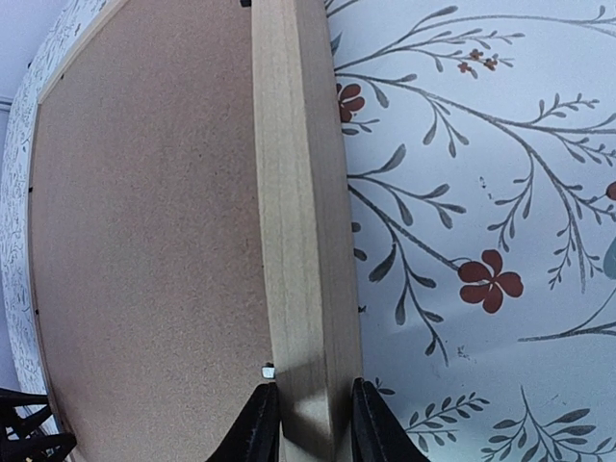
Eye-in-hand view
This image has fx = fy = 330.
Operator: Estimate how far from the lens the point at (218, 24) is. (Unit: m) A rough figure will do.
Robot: 0.13 meters
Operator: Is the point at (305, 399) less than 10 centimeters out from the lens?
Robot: yep
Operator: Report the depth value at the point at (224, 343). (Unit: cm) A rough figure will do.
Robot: 12 centimeters
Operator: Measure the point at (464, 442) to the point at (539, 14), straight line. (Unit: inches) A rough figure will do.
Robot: 6 inches
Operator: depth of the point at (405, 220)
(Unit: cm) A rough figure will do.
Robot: 10 centimeters
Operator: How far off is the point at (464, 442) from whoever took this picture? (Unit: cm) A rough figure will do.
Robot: 9 centimeters
